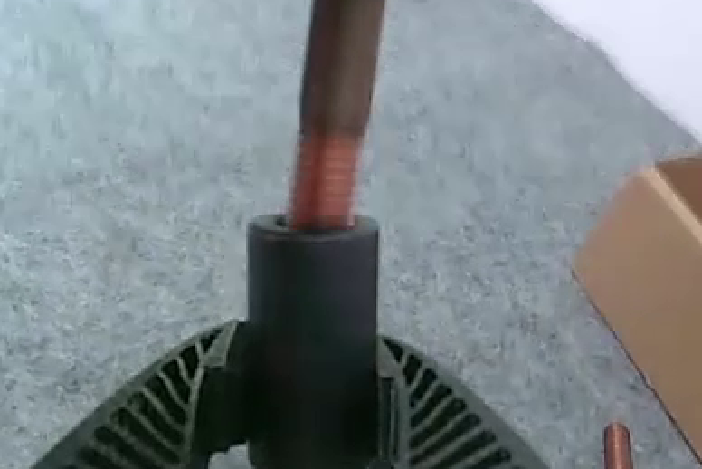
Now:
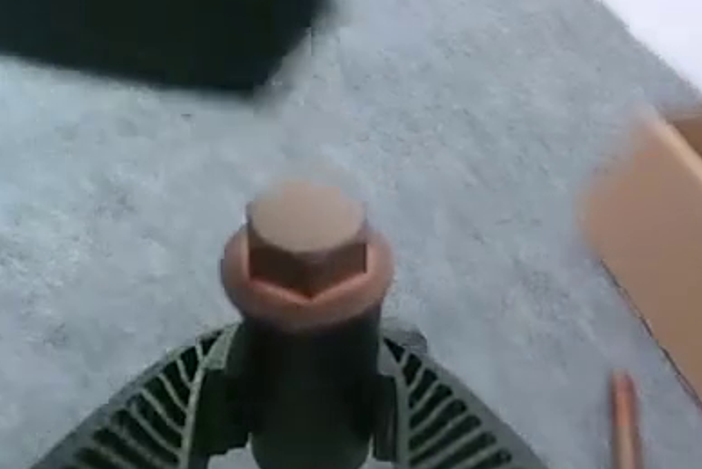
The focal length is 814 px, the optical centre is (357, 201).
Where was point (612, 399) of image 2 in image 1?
[608, 448]
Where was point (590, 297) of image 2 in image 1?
[585, 339]
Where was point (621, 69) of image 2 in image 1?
[617, 111]
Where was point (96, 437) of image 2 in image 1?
on the gripper
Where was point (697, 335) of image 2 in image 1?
[689, 378]
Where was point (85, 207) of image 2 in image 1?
[98, 253]
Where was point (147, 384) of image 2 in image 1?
on the gripper
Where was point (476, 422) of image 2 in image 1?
on the gripper
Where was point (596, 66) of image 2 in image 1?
[592, 107]
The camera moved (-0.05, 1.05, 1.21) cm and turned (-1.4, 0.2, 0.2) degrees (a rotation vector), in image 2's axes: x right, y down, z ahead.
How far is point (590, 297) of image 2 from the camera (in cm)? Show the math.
Same point in image 1: (585, 339)
Lens distortion: small
Corrected for the turn = (585, 339) rotated by (1.4, -0.2, -0.2) degrees = (582, 318)
Parallax in y = 318 - 297 = 21 px
Pixels from centre = 318 - 201 = 117 px
Depth = (focal length · move down - pixels from centre · move ahead) / parallax = (814 · 1.05 - 117 · 1.21) / 21 = (854.7 - 141.57) / 21 = 713.13 / 21 = 34.0 cm
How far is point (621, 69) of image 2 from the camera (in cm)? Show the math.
Same point in image 1: (617, 111)
Lens distortion: small
Corrected for the turn = (617, 111) rotated by (1.4, -0.2, -0.2) degrees = (614, 90)
Parallax in y = 90 - 69 = 21 px
Pixels from centre = 90 - 201 = -111 px
Depth = (focal length · move down - pixels from centre · move ahead) / parallax = (814 · 1.05 - (-111) · 1.21) / 21 = (854.7 - (-134.31)) / 21 = 989.01 / 21 = 47.1 cm
